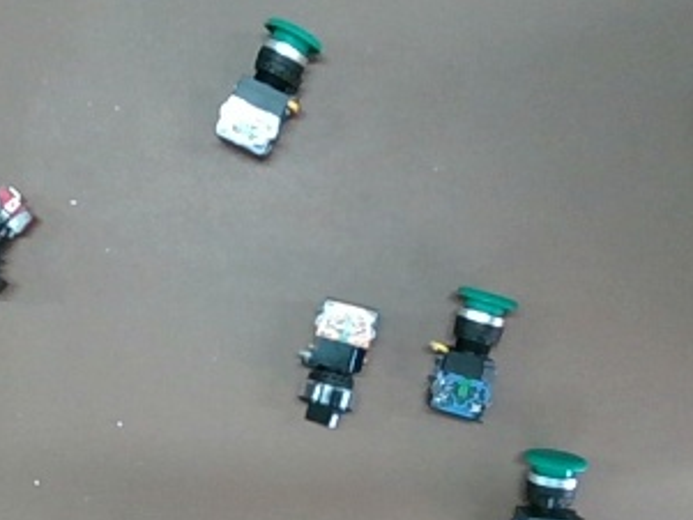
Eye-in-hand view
Depth estimate for the surface at [427, 182], please. Round it.
about 0.57 m
depth from camera for the surface at [279, 353]
Round it.
about 0.56 m
What's the range from the camera to the surface at [160, 488]? Round it.
about 0.55 m
Would the surface at [625, 169] be more than 0.2 m from the camera in this shot?
yes
How far does the camera sit from the surface at [585, 212]? Round it.
about 0.58 m
